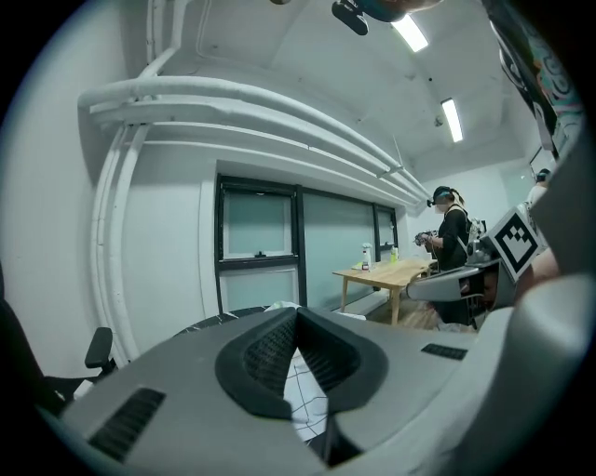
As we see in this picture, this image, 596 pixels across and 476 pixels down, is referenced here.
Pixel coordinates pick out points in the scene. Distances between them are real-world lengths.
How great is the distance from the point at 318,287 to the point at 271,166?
59.90 inches

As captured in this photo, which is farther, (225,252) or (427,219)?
(427,219)

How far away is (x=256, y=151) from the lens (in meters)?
1.159

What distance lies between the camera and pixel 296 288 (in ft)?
5.314

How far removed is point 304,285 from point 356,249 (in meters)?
1.115

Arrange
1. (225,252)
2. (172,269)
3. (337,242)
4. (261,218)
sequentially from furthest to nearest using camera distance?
(337,242) → (261,218) → (225,252) → (172,269)

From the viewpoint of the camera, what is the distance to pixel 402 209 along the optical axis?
9.244ft

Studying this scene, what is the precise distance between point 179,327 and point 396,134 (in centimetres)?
453.3

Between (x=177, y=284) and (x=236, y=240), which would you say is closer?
(x=177, y=284)

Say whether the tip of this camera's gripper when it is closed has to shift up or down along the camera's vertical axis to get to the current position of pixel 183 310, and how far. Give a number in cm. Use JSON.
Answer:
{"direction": "down", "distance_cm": 50.3}

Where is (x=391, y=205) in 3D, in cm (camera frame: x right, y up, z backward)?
(213.7, 67.3, -280.0)

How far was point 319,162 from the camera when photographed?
4.907 feet

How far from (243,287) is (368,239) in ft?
7.057

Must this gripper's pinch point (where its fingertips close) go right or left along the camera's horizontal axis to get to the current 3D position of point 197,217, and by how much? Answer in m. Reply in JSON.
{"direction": "left", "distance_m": 0.742}

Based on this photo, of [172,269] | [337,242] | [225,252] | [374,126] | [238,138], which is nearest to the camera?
[172,269]

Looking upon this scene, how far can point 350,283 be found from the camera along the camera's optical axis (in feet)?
6.749

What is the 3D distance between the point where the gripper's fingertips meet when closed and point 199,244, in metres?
1.067

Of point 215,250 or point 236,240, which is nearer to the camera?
point 215,250

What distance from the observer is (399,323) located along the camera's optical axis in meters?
1.324

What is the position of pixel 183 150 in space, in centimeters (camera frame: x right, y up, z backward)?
(-91.9, 69.7, -85.2)

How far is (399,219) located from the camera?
9.411 ft

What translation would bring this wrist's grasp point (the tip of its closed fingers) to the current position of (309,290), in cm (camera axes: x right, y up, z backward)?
(14.8, -63.5, -156.9)

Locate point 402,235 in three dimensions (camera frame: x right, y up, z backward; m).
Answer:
(2.440, -0.004, -2.804)

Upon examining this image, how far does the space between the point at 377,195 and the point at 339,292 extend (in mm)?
1721

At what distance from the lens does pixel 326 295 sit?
1807mm

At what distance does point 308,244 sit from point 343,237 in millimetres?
638

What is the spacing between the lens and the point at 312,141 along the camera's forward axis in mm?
1123
